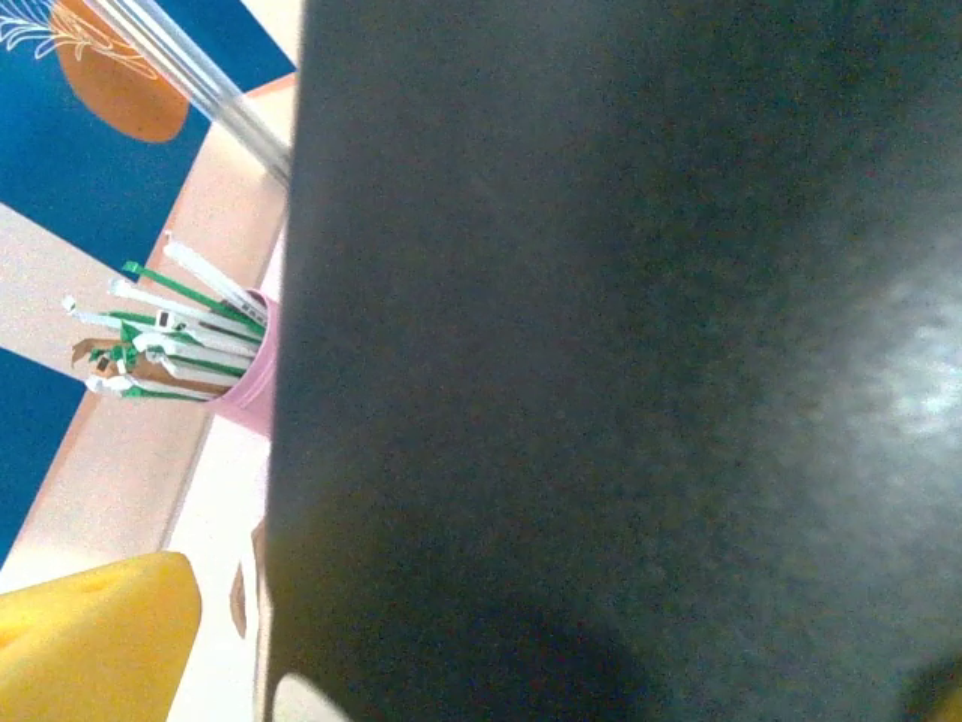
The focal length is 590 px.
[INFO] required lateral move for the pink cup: left
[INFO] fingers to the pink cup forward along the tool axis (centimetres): 33
